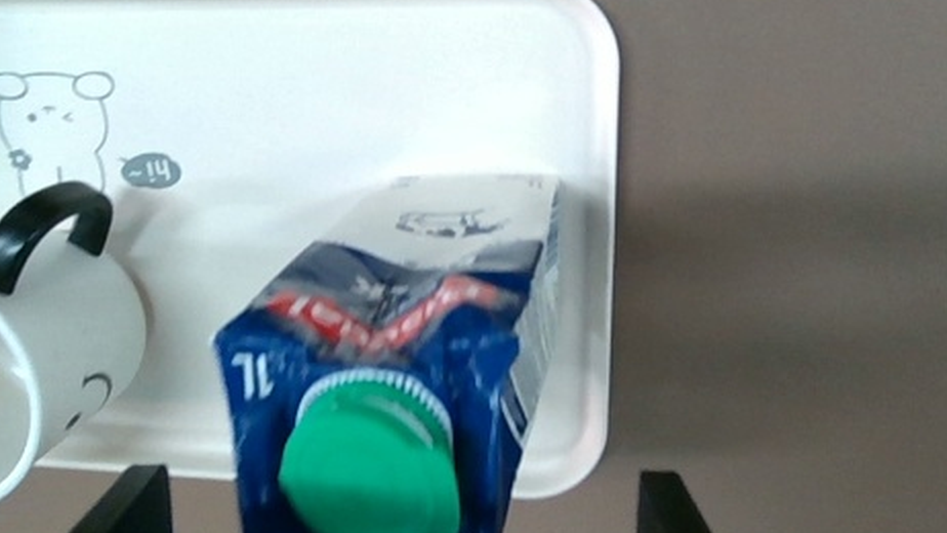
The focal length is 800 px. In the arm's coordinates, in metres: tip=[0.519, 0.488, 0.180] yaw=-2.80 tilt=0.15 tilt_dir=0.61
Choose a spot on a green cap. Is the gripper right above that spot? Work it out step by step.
Green cap: pixel (365, 476)
Spot straight below the gripper: (412, 490)
Gap right in the image ~ -0.005 m
Gap up in the image ~ 0.012 m
Image right, in the arm's axes = (cos(yaw), sin(yaw)) = (cos(-2.80), sin(-2.80)) = (-0.942, -0.335)
Image up, in the arm's axes = (-sin(yaw), cos(yaw)) = (0.335, -0.942)
Move = gap right * image right + gap up * image up = -0.005 * (-0.942, -0.335) + 0.012 * (0.335, -0.942) = (0.009, -0.010) m
Goal = tip + move = (0.519, 0.488) + (0.009, -0.010) = (0.528, 0.478) m
Length of the move = sqrt(0.009**2 + (-0.010)**2) = 0.013 m
Lined up (within 0.02 m)? 0.013 < 0.02, so yes
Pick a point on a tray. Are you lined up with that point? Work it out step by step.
Tray: pixel (234, 111)
Spot straight below the gripper: (412, 490)
Gap right in the image ~ -0.115 m
Gap up in the image ~ 0.071 m
Image right, in the arm's axes = (cos(yaw), sin(yaw)) = (cos(-2.80), sin(-2.80)) = (-0.942, -0.335)
Image up, in the arm's axes = (-sin(yaw), cos(yaw)) = (0.335, -0.942)
Move = gap right * image right + gap up * image up = -0.115 * (-0.942, -0.335) + 0.071 * (0.335, -0.942) = (0.132, -0.028) m
Goal = tip + move = (0.519, 0.488) + (0.132, -0.028) = (0.651, 0.460) m
Length of the move = sqrt(0.132**2 + (-0.028)**2) = 0.135 m
Lined up (within 0.02 m)? 0.135 >= 0.02, so no
